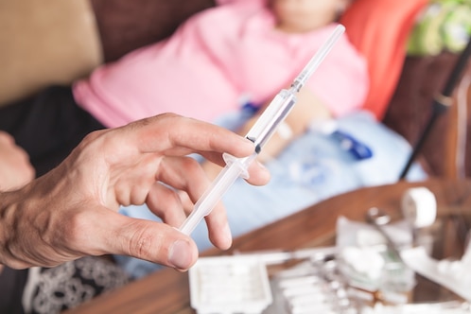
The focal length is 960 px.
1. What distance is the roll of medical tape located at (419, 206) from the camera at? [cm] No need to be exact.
106cm.
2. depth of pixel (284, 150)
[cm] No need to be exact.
143cm.
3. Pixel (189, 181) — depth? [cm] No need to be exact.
83cm.
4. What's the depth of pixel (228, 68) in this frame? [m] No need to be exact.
1.52m.
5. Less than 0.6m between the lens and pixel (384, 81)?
No.
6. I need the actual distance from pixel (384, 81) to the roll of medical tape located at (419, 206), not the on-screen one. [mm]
575mm.
